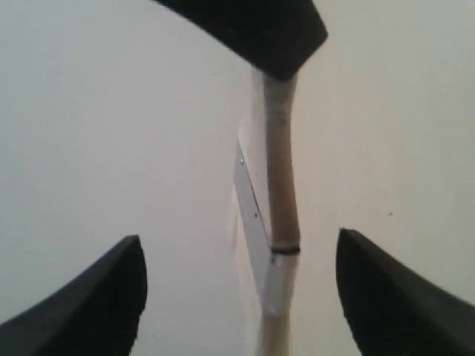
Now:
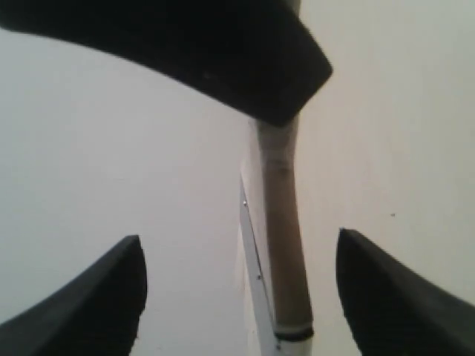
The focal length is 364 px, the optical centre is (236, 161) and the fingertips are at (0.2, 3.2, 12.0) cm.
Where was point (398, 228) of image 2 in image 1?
[397, 228]
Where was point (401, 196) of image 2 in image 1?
[400, 196]
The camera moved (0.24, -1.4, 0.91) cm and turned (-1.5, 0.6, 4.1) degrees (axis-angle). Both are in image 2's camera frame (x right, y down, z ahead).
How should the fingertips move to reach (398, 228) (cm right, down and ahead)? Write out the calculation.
Match in image 1: (397, 228)
Lens distortion: small
Without the rotation = (397, 228) rotated by (1.5, -0.6, -4.1) degrees = (396, 206)
Disparity in y = 206 - 228 = -22 px
Pixels from centre = 206 - 161 = 45 px
Depth = (focal length * move down - pixels from centre * move ahead) / disparity = (364 * (-1.4) - 45 * 0.91) / (-22) = (-509.6 - 40.95) / (-22) = -550.55 / (-22) = 25.0 cm
Right of the camera = (x - centre x) * depth / focal length = (398 - 236) * 25.0 / 364 = 11.1 cm
Down from the camera = (y - centre y) * depth / focal length = (228 - 161) * 25.0 / 364 = 4.6 cm
Offset = (right, down, depth) - fingertips = (11.1, 4.6, 25.0) - (0.2, 3.2, 12.0) = (10.9, 1.4, 13.0) cm
Between the fingers? no
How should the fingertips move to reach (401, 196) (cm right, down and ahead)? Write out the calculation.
Match in image 1: (400, 196)
Lens distortion: small
Without the rotation = (400, 196) rotated by (1.5, -0.6, -4.1) degrees = (397, 175)
Disparity in y = 175 - 196 = -21 px
Pixels from centre = 175 - 161 = 14 px
Depth = (focal length * move down - pixels from centre * move ahead) / disparity = (364 * (-1.4) - 14 * 0.91) / (-21) = (-509.6 - 12.74) / (-21) = -522.34 / (-21) = 24.9 cm
Right of the camera = (x - centre x) * depth / focal length = (401 - 236) * 24.9 / 364 = 11.3 cm
Down from the camera = (y - centre y) * depth / focal length = (196 - 161) * 24.9 / 364 = 2.4 cm
Offset = (right, down, depth) - fingertips = (11.3, 2.4, 24.9) - (0.2, 3.2, 12.0) = (11.1, -0.8, 12.9) cm
Between the fingers? no
